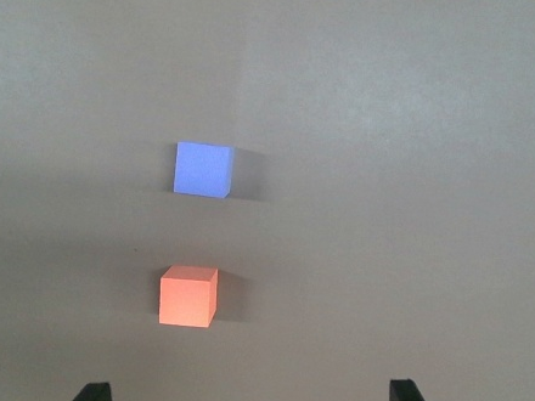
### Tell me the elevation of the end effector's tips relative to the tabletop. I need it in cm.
I'd estimate 45 cm.

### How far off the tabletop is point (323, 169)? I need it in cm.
It's 0 cm up.

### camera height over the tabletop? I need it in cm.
It's 60 cm up.

